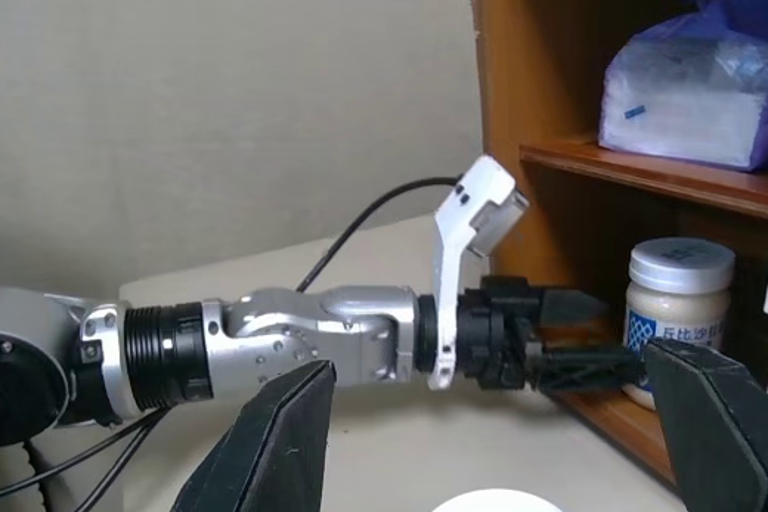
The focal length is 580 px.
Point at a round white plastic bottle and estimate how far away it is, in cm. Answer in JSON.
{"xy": [677, 297], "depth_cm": 31.8}
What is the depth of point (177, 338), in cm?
29.1
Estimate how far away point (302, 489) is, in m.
0.089
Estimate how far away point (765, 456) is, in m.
0.070
